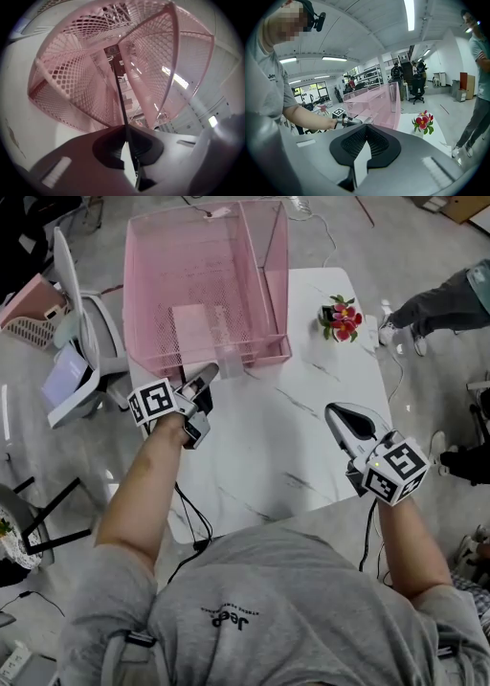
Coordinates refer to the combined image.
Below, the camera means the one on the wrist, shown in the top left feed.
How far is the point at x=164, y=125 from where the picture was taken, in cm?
331.3 cm
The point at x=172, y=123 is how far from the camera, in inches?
97.8 in
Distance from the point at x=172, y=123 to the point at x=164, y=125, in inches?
38.3 in
